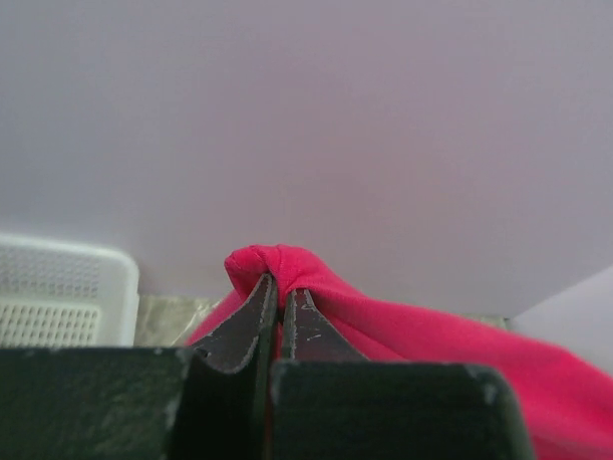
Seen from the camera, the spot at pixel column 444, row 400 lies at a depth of 3 cm.
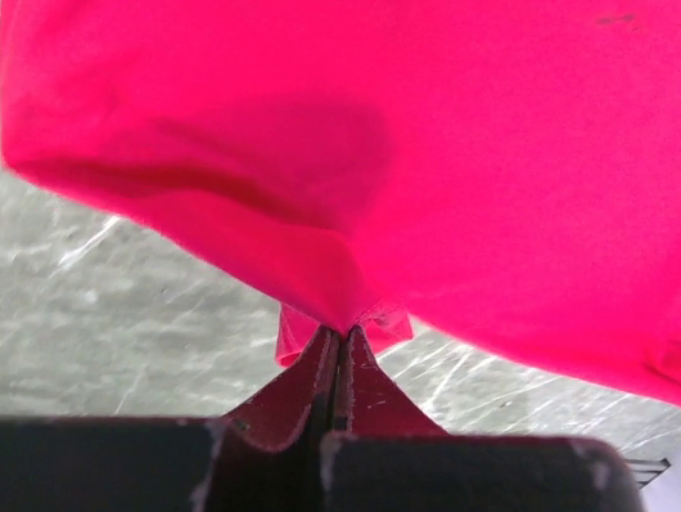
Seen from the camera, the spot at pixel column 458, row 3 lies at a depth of 21 cm.
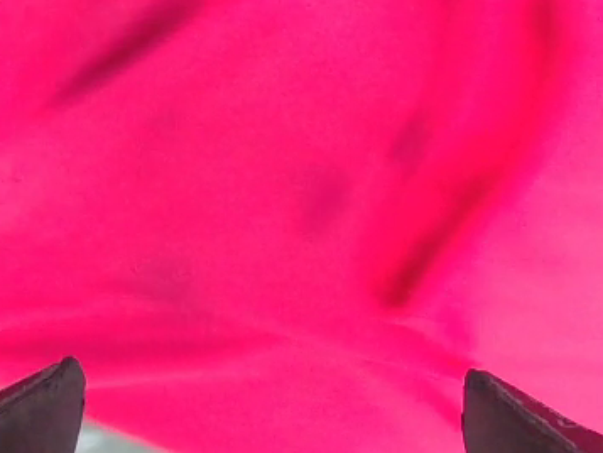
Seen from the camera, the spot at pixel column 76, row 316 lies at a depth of 23 cm.
